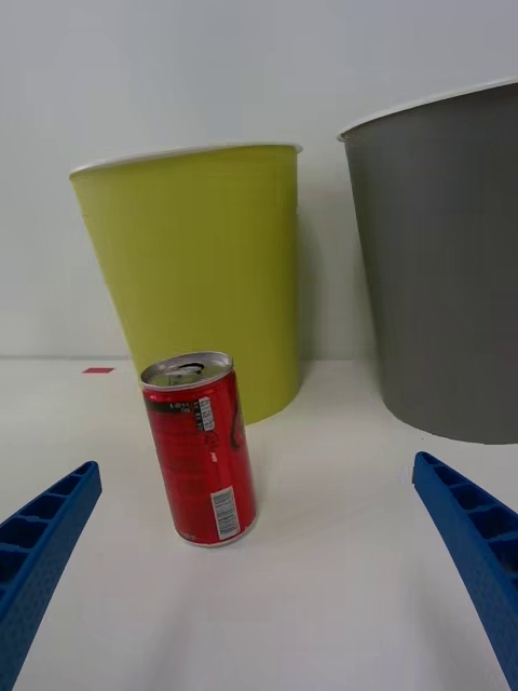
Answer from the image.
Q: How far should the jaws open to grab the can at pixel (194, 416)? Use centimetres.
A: 5 centimetres
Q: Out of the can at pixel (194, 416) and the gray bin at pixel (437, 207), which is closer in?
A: The can
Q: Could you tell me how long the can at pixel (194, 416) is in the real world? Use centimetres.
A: 11 centimetres
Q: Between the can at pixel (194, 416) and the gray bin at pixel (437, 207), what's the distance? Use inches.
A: 8 inches
